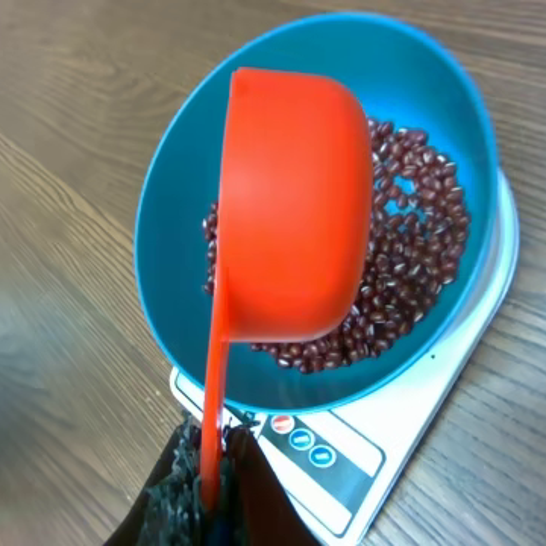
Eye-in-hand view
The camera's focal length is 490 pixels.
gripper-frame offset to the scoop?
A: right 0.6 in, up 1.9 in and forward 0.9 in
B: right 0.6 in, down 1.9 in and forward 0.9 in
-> A
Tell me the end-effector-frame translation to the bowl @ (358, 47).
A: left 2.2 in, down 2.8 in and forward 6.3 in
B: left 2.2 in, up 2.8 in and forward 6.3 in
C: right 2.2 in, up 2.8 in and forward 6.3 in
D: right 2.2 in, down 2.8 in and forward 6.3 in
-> C
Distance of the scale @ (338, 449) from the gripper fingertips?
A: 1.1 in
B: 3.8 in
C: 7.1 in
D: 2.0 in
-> C
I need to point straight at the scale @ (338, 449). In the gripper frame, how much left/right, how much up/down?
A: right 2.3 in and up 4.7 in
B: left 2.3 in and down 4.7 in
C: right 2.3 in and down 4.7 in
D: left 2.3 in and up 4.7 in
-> C
